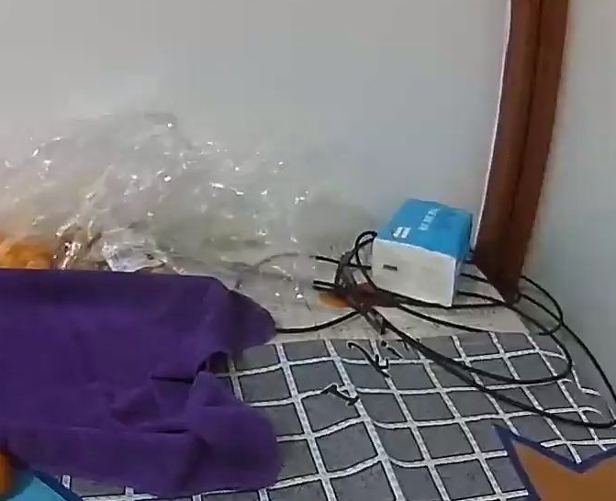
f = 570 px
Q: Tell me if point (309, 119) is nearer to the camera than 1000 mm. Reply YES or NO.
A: YES
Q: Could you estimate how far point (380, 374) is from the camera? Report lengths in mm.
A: 461
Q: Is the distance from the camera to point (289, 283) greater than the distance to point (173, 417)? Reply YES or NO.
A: YES
